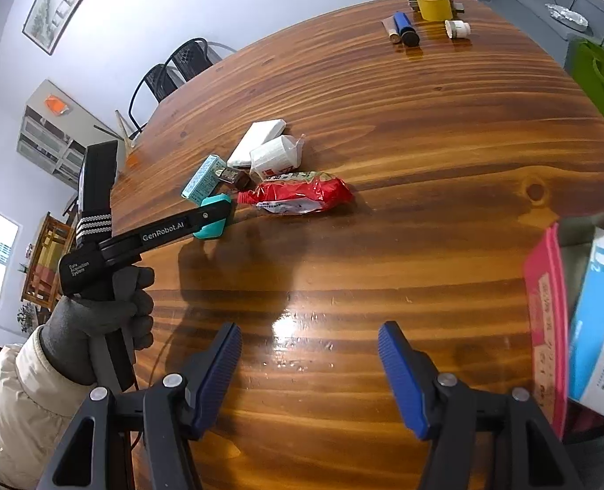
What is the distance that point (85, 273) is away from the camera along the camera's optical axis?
15.0cm

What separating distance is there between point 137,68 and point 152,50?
0.941 feet

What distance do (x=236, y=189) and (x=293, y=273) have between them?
13.5cm

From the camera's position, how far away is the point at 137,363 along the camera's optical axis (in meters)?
0.280

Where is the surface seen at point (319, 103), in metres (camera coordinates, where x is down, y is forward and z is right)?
(-0.182, 0.314, 0.021)

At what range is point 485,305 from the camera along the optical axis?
147 millimetres

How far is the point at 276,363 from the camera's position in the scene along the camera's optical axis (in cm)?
20.0

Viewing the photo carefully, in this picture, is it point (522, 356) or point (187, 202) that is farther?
point (187, 202)

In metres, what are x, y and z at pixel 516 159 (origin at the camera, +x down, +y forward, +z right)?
(-0.077, 0.171, 0.184)

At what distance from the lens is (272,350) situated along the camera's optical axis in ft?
0.675

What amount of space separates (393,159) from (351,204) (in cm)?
5.9

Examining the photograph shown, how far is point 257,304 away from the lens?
9.09 inches

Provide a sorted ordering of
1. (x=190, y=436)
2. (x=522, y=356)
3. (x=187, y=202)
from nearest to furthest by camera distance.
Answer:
(x=190, y=436)
(x=522, y=356)
(x=187, y=202)

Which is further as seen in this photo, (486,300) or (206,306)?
(206,306)

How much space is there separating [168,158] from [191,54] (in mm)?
1778

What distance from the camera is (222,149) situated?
37.0cm

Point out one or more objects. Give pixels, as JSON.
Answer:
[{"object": "red container", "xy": [545, 308]}]

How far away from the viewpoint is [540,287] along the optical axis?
11.0 centimetres
